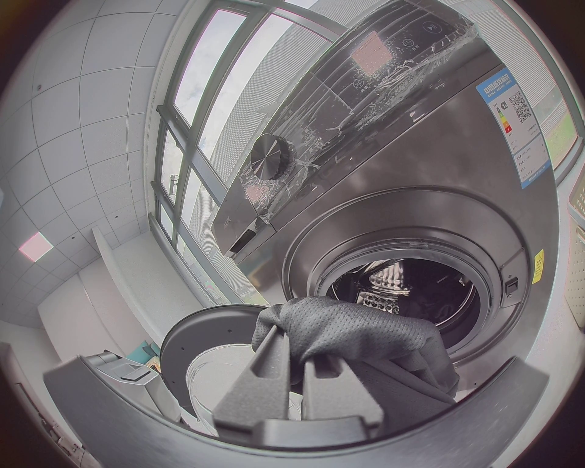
Question: Estimate the real-world distance between the surface at x=345, y=206 and the surface at x=221, y=239. Measure in mm. No need to be exact.
Answer: 300

Question: Taking the surface at x=423, y=207 as the closer one, how much farther is the surface at x=157, y=276? Measure in mm. No need to be exact.
Answer: 2586

Question: Please report the distance between the lens and the surface at x=348, y=193. Measure in mm. No need to be exact.
Answer: 172

Question: does the surface at x=280, y=209 exceed 440 mm in distance from the camera
Write 1 for yes and 0 for no.
Answer: 0

Question: Which is at a greater distance from the camera, the surface at x=221, y=239 or the surface at x=345, y=206?
Answer: surface at x=221, y=239

Question: Let me know the depth of the surface at x=312, y=180. Measure in mm. No need to be exact.
Answer: 181

